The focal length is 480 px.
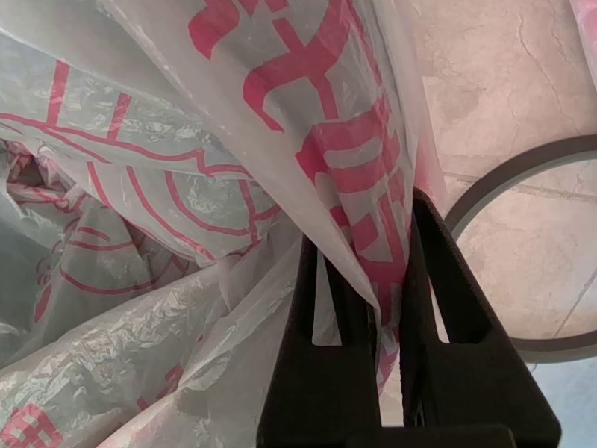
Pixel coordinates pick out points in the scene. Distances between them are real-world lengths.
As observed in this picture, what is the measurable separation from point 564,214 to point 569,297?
0.344 ft

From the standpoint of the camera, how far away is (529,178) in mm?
377

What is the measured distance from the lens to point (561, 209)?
39.5 centimetres

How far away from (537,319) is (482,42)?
296 millimetres

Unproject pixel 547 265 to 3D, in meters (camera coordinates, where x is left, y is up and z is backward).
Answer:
(-0.233, -0.039, -0.431)

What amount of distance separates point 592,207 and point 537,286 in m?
0.09

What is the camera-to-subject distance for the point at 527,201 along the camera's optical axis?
1.279ft

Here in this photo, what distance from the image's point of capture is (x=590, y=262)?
0.43 m

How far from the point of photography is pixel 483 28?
1.016 ft

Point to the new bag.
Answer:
(332, 145)

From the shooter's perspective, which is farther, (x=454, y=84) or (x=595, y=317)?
(x=595, y=317)

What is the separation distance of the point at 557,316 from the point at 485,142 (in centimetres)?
22.5

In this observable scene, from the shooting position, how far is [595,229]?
1.335 feet

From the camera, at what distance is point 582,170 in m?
0.37

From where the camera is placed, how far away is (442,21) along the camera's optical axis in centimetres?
30.9

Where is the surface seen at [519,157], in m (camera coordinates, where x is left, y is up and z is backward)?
(-0.176, 0.053, -0.368)
